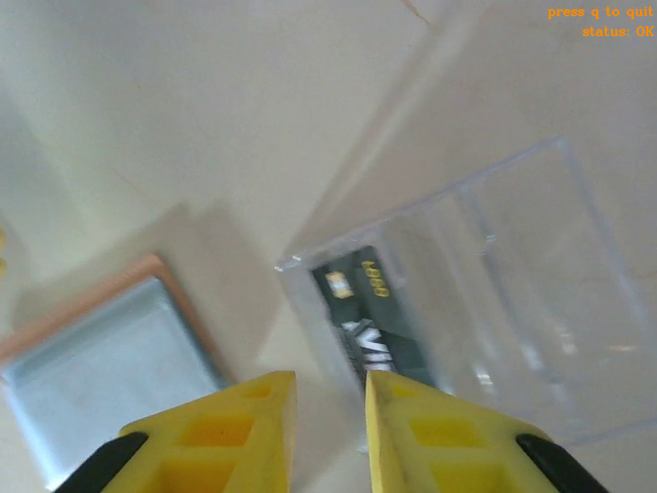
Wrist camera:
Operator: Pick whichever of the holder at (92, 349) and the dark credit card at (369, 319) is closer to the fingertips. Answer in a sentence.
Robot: It's the dark credit card that's closer.
